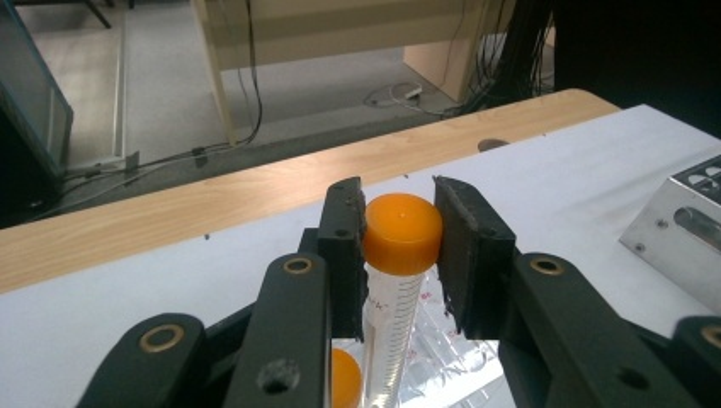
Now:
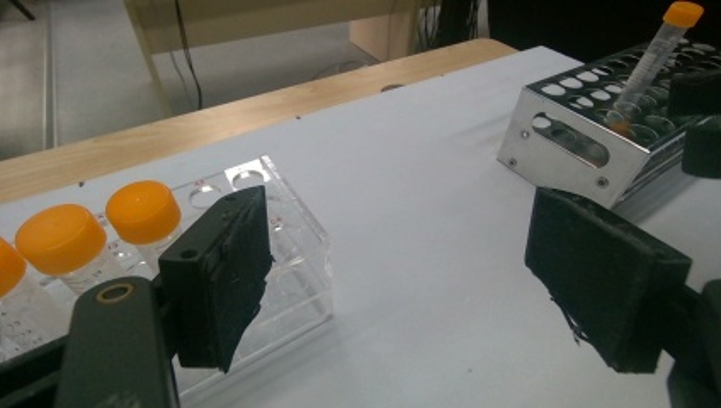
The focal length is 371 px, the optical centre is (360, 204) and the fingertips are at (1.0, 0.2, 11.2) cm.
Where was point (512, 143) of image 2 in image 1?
[643, 229]
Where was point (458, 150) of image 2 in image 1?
[575, 226]
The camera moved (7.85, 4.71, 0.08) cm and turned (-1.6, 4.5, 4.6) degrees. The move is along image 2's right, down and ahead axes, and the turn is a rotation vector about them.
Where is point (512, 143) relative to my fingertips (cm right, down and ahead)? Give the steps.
In image 1: (643, 229)
Lens distortion: small
Without the rotation = (643, 229) rotated by (1.6, -4.5, -4.6) degrees = (600, 197)
Shift in x = 600 - 512 = 88 px
Pixels from centre = 600 - 360 = 240 px
Depth = (focal length · move right - pixels from centre · move ahead) / shift = (371 · 7.85 - 240 · 0.08) / 88 = (2912.35 - 19.2) / 88 = 2893.15 / 88 = 32.9 cm
Right of the camera ≈ 13.6 cm
Down from the camera ≈ -5.4 cm
Offset = (right, down, depth) - fingertips = (13.6, -5.4, 32.9) - (1.0, 0.2, 11.2) = (12.6, -5.6, 21.7) cm
Between the fingers? no
